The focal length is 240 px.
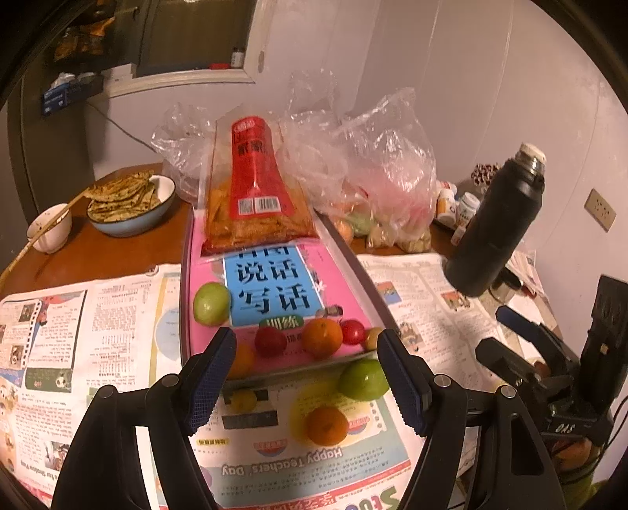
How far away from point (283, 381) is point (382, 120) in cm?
38.1

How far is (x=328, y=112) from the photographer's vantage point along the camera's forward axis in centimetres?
38.6

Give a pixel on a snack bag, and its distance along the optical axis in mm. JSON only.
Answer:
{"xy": [255, 188], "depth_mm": 317}

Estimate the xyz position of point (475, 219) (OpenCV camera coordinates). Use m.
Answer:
(0.283, -0.083, 0.337)

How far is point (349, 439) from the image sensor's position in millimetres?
189

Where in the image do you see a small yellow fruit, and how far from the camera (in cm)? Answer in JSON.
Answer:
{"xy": [243, 400], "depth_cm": 18.6}

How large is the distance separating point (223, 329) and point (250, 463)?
15.0 cm

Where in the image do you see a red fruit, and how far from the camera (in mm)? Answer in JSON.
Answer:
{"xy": [270, 340], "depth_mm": 221}

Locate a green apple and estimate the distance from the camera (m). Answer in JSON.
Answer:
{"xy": [363, 379], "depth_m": 0.203}

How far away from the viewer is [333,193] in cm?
36.6

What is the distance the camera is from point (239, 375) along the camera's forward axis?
0.609ft

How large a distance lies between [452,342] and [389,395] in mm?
136

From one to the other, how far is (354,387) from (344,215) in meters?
0.27

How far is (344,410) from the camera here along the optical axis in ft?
0.69

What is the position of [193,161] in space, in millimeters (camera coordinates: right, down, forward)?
(-214, -199, 380)

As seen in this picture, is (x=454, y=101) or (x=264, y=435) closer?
(x=264, y=435)

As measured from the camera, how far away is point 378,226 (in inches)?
16.84

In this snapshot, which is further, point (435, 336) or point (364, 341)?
point (435, 336)

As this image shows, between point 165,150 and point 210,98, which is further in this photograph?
point 210,98

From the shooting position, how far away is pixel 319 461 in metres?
0.17

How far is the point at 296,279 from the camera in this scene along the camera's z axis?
12.65 inches

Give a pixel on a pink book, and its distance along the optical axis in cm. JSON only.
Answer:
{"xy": [275, 282], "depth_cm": 31.0}

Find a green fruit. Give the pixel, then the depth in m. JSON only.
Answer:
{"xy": [211, 303], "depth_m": 0.227}
